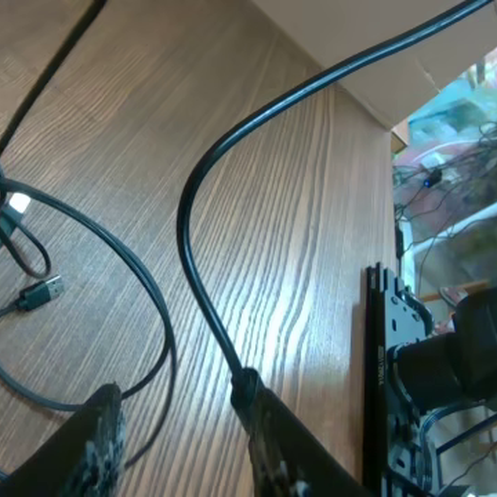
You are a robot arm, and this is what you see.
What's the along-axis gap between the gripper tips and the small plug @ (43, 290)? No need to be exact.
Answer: 18 cm.
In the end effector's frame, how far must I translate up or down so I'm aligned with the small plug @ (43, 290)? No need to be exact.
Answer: Down: 8 cm.
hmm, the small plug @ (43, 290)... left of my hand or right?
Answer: Left.
